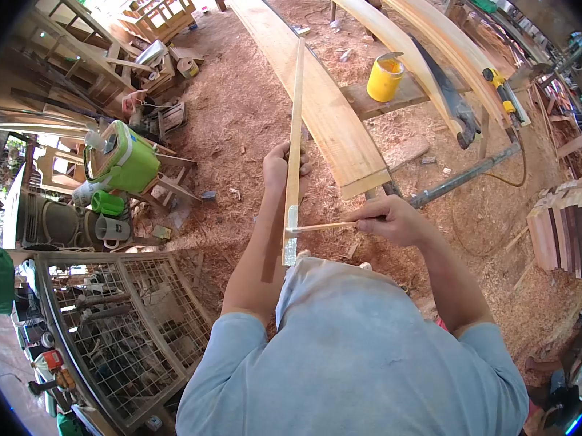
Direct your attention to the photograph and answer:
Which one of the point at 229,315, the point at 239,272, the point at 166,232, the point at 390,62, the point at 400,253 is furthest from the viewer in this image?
the point at 166,232

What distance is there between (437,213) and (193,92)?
2.21 meters

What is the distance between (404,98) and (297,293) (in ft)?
2.34

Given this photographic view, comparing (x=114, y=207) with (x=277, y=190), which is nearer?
(x=277, y=190)

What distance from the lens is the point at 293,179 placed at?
0.40 m

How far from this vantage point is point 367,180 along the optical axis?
0.59 m

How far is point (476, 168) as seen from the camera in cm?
62.3

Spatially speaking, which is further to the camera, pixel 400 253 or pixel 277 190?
pixel 400 253

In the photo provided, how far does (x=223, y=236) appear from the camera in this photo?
1.45 meters

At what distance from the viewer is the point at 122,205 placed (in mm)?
1079

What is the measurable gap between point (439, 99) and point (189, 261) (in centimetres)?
163.9

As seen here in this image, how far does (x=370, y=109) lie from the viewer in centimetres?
61.7

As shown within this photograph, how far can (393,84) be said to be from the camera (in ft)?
1.71

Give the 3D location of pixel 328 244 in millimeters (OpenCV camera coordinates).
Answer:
(236, 171, 1396)

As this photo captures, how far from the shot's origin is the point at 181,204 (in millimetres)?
1462

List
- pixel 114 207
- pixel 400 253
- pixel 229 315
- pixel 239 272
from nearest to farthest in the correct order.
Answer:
1. pixel 229 315
2. pixel 239 272
3. pixel 114 207
4. pixel 400 253

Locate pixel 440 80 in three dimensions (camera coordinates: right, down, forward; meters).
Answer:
(0.554, -0.523, 0.580)

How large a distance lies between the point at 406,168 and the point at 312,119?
3.378ft

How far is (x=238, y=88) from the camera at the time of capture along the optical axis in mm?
1596

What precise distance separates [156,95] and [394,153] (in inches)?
79.78

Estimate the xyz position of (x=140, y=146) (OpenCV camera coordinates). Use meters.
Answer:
(-0.736, -0.347, 0.866)

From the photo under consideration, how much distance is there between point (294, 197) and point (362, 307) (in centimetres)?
21.3

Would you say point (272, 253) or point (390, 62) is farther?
point (390, 62)
